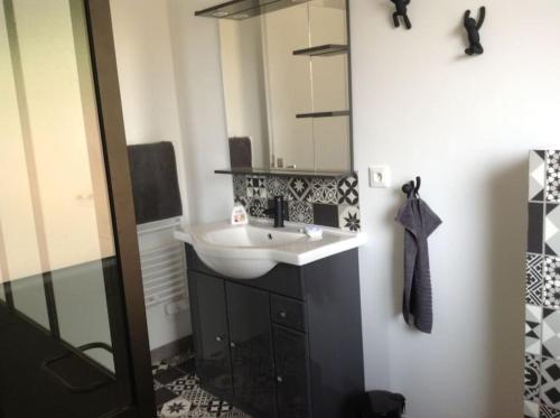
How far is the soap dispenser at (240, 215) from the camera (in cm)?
266.8
